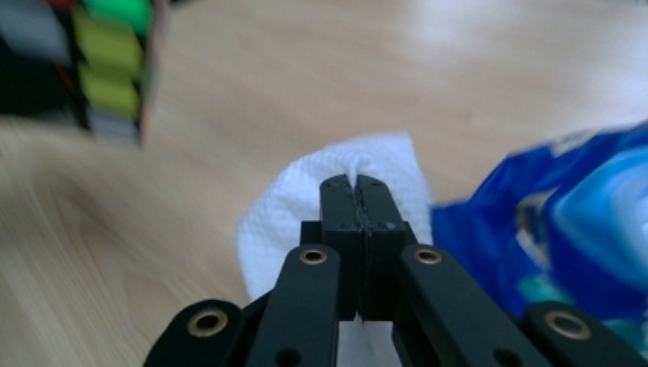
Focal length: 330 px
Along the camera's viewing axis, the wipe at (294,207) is 0.116 m out.
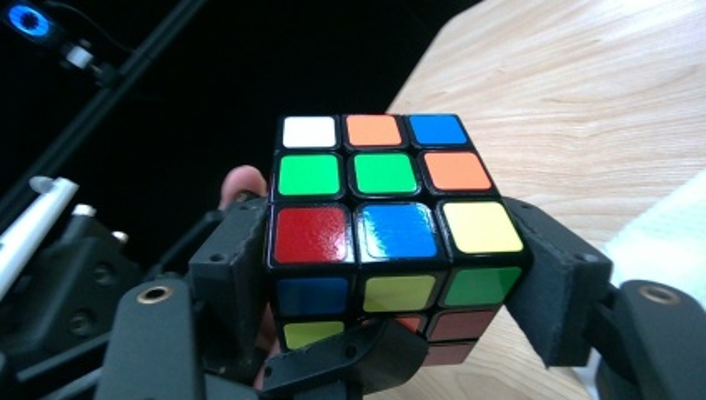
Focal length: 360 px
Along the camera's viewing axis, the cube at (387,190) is 0.084 m out.
